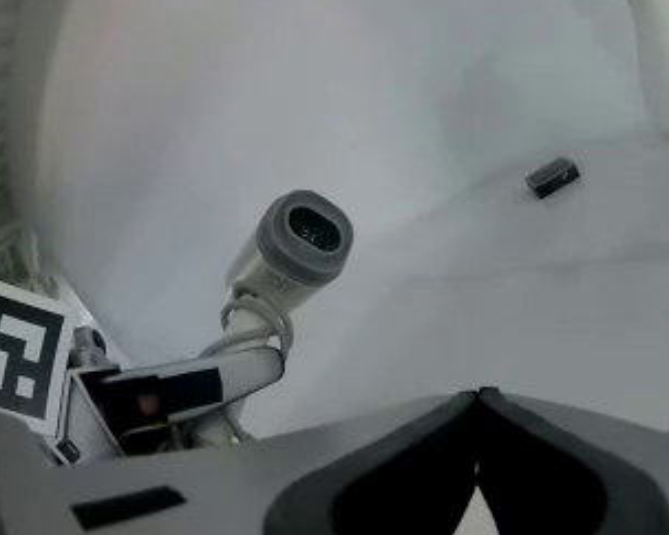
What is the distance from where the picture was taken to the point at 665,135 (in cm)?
22.9

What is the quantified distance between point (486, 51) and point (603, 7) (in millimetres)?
212

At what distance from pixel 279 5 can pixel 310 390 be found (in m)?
0.687

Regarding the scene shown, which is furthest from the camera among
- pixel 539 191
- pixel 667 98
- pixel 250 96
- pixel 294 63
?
pixel 250 96

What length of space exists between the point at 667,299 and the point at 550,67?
473mm

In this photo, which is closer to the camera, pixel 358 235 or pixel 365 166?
pixel 365 166

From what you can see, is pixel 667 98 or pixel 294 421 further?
pixel 294 421

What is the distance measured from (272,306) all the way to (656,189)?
1.110 feet

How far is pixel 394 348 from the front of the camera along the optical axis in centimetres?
33.9

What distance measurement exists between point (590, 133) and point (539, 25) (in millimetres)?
210

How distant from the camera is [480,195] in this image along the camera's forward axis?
20.60 inches

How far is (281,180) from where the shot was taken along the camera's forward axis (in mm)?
832

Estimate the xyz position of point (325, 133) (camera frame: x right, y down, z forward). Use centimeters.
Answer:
(-3.0, -27.7, 70.1)

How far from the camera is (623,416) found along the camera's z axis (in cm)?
11.4

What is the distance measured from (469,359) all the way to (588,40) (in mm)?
526

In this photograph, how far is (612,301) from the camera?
0.539 ft

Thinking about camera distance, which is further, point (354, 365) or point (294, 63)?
point (294, 63)

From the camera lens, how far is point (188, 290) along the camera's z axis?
137.0cm

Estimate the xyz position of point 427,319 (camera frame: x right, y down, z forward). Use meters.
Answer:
(0.091, 0.054, 0.335)

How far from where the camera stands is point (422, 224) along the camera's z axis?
62.1 cm

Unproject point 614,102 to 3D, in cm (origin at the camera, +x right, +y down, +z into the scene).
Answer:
(43.7, -27.5, 37.0)

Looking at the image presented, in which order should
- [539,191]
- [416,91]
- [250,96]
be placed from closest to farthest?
[539,191] → [416,91] → [250,96]

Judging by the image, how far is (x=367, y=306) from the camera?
0.486m
